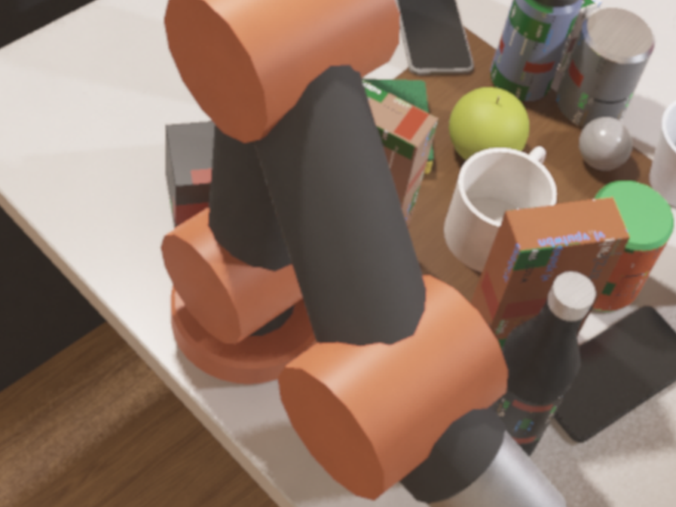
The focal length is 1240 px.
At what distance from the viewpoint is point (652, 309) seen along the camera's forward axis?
3.741 feet

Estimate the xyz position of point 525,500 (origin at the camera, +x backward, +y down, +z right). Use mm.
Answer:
(-810, 161, 122)

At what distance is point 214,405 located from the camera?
1049mm

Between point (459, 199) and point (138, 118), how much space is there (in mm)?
327

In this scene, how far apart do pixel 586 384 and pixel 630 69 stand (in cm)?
31.5

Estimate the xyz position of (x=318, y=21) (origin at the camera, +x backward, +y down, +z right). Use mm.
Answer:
(-750, -140, -12)

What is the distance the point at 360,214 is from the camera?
2.525ft

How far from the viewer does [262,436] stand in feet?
3.41

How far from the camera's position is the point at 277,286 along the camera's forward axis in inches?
38.30

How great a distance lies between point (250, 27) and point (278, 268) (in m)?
0.28

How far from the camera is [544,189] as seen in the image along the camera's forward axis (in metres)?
1.14

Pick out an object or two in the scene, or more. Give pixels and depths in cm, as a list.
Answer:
- jar [538, 26]: 117.9 cm
- phone [431, 24]: 131.1 cm
- box [544, 256]: 95.7 cm
- ball [605, 143]: 119.6 cm

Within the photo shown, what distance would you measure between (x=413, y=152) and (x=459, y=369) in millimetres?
261

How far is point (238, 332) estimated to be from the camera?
975 mm

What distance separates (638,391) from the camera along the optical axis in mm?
1090
